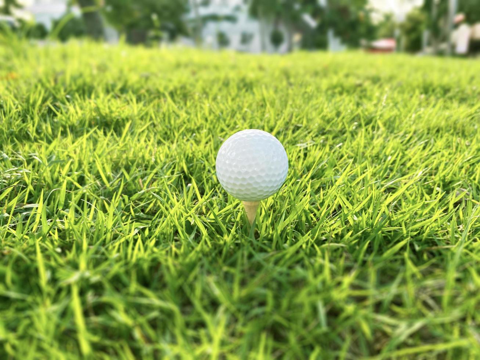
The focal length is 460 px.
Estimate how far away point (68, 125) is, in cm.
29.1
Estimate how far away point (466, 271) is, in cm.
26.5
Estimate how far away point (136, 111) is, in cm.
29.6
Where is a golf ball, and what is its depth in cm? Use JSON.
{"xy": [251, 164], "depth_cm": 26.9}
